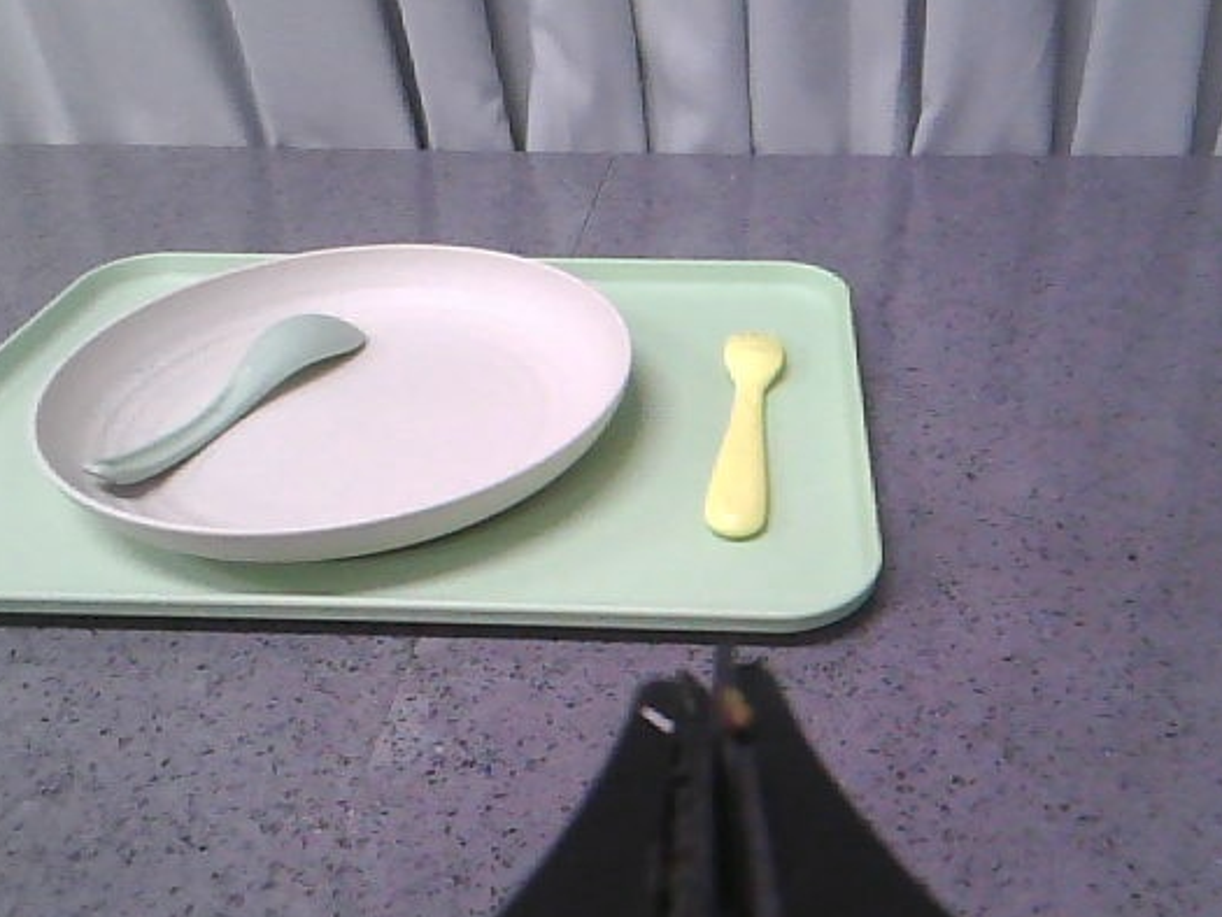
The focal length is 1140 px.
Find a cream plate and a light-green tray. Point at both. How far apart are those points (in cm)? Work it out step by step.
Cream plate: pixel (489, 373), depth ~ 50.3 cm
Light-green tray: pixel (613, 548), depth ~ 40.2 cm
Difference in the image plane ~ 9.1 cm
Depth difference = 50.3 - 40.2 = 10.1 cm
Distance = sqrt(difference in the image plane**2 + depth difference**2) = sqrt(9.1**2 + 10.1**2) = 13.6 cm
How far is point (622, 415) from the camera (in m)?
0.477
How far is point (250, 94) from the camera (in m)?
0.759
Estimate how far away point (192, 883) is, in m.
0.294
